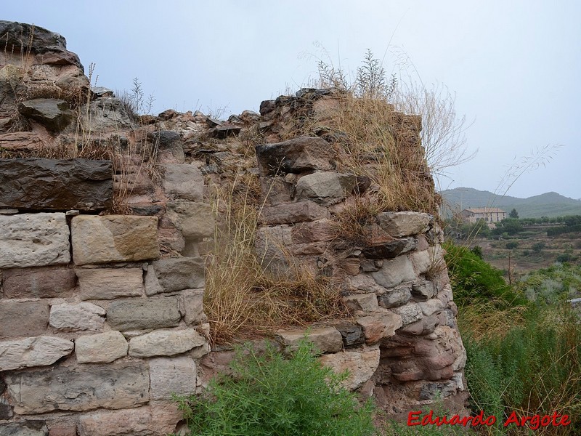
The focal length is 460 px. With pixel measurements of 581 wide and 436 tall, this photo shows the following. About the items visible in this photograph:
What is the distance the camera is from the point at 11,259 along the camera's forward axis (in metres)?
2.10

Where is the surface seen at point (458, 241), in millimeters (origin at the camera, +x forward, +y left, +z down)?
(6102, -2252, 316)

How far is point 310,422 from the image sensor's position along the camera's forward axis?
2020 mm

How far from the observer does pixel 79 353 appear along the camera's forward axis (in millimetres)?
2152

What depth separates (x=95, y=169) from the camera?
7.34ft

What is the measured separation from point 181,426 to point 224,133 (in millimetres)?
3143

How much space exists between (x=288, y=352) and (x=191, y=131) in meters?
3.04

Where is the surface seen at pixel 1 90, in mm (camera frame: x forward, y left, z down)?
(3041, 1932, -851)

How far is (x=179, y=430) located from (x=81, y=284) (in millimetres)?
873

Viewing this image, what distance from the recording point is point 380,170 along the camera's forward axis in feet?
12.1

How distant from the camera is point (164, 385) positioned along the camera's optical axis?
88.4 inches

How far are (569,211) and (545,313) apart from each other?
1571cm

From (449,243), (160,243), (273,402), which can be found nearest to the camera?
(273,402)

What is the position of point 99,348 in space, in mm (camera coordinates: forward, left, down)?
(2172, 912, 621)

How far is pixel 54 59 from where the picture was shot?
3.51m

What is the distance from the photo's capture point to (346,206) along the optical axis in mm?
3443

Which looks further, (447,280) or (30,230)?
(447,280)

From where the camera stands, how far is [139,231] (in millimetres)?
2275

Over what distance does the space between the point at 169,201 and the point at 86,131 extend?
0.75 metres

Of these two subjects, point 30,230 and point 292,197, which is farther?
point 292,197

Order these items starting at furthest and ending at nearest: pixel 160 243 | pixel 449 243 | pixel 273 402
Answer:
pixel 449 243, pixel 160 243, pixel 273 402

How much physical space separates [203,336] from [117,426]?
568mm

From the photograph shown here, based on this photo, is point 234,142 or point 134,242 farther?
point 234,142
